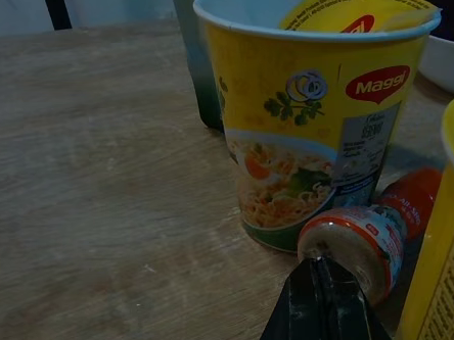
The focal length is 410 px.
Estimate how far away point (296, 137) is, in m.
0.160
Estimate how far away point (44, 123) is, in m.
0.313
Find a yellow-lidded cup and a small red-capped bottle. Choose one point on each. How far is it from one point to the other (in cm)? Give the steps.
Yellow-lidded cup: at (311, 100), depth ~ 14.8 cm
Small red-capped bottle: at (363, 238), depth ~ 15.9 cm
Offset across the image ~ 5.5 cm
Depth offset = 15.9 - 14.8 = 1.1 cm
Total distance = sqrt(offset across the image**2 + depth offset**2) = sqrt(5.5**2 + 1.1**2) = 5.6 cm
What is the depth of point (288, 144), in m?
0.163
